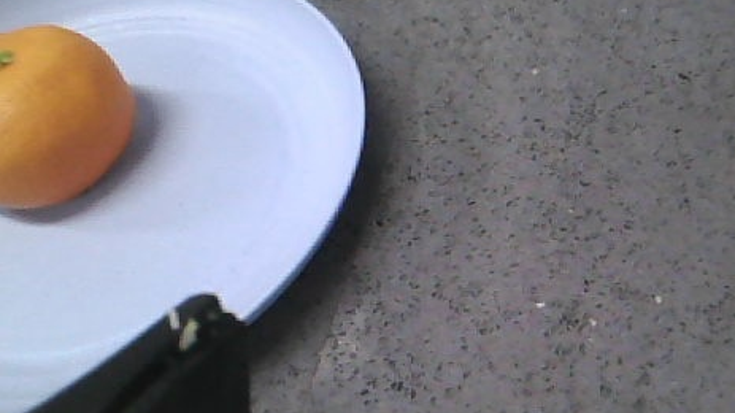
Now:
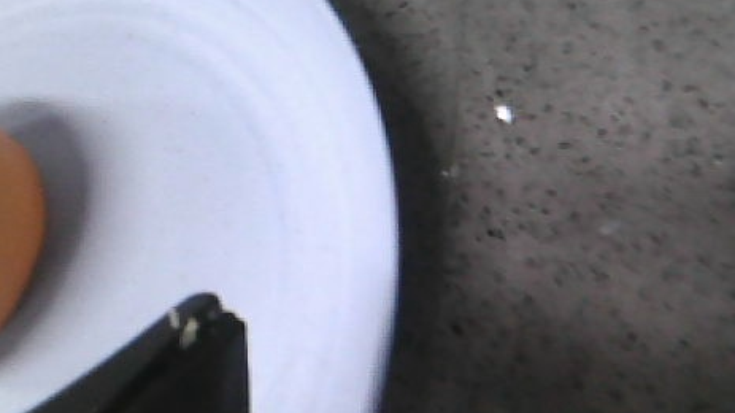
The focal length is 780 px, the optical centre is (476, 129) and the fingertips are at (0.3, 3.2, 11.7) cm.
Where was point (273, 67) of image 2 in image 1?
[296, 79]
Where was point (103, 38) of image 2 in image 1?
[182, 57]
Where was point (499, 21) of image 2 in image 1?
[433, 79]
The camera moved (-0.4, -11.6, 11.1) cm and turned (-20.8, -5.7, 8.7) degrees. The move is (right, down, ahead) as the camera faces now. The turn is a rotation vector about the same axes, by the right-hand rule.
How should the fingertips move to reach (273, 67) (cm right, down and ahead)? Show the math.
Match in image 1: (296, 79)
Lens distortion: small
Corrected for the turn = (296, 79) rotated by (20.8, 5.7, -8.7) degrees = (336, -196)
Parallax in y = -196 - 67 = -263 px
Pixels from centre = -196 - 129 = -325 px
Depth = (focal length × move down - pixels from centre × move ahead) / parallax = (780 × (-11.6) - (-325) × 11.1) / (-263) = (-9048 - (-3607.5)) / (-263) = -5440.5 / (-263) = 20.7 cm
Right of the camera = (x - centre x) × depth / focal length = (273 - 476) × 20.7 / 780 = -5.4 cm
Down from the camera = (y - centre y) × depth / focal length = (67 - 129) × 20.7 / 780 = -1.6 cm
From the fingertips = (right, down, depth) - fingertips = (-5.4, -1.6, 20.7) - (0.3, 3.2, 11.7) = (-5.7, -4.8, 9.0) cm
Between the fingers? no
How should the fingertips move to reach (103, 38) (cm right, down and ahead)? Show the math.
Match in image 1: (182, 57)
Lens distortion: small
Corrected for the turn = (182, 57) rotated by (20.8, 5.7, -8.7) degrees = (215, -199)
Parallax in y = -199 - 38 = -237 px
Pixels from centre = -199 - 129 = -328 px
Depth = (focal length × move down - pixels from centre × move ahead) / parallax = (780 × (-11.6) - (-328) × 11.1) / (-237) = (-9048 - (-3640.8)) / (-237) = -5407.2 / (-237) = 22.8 cm
Right of the camera = (x - centre x) × depth / focal length = (103 - 476) × 22.8 / 780 = -10.9 cm
Down from the camera = (y - centre y) × depth / focal length = (38 - 129) × 22.8 / 780 = -2.7 cm
From the fingertips = (right, down, depth) - fingertips = (-10.9, -2.7, 22.8) - (0.3, 3.2, 11.7) = (-11.2, -5.9, 11.1) cm
Between the fingers? no
